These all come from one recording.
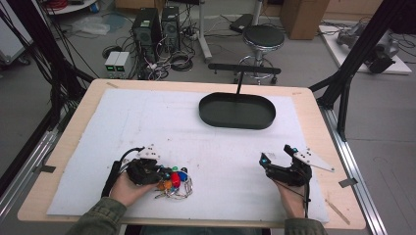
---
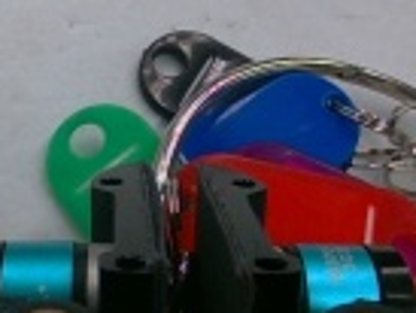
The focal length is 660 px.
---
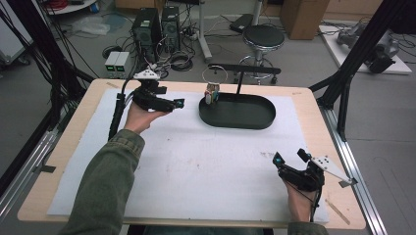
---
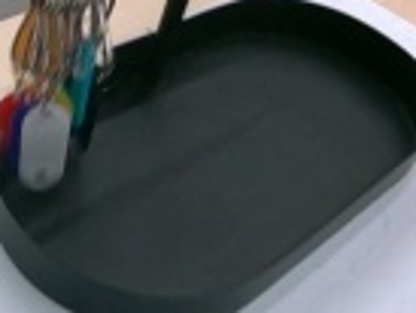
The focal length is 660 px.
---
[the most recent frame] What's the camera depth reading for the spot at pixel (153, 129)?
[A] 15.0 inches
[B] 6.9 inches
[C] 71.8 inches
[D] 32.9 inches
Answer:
[A]
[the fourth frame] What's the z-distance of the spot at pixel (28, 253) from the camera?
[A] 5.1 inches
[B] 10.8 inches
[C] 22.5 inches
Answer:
[B]
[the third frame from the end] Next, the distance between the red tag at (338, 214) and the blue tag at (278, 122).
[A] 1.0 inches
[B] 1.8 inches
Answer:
[A]
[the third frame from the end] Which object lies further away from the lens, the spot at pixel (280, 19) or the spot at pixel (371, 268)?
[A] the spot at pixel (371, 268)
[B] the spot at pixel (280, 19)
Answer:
[B]
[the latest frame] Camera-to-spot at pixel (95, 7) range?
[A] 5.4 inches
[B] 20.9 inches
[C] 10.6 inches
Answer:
[C]
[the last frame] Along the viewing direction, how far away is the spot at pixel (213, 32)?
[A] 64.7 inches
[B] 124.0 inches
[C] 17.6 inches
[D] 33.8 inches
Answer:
[C]
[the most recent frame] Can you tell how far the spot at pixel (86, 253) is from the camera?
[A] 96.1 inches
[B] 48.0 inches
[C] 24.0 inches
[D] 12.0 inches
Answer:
[D]
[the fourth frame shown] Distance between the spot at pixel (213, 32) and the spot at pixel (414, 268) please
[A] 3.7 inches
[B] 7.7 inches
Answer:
[B]
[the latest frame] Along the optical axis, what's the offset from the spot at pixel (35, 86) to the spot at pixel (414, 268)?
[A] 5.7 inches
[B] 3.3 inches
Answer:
[B]
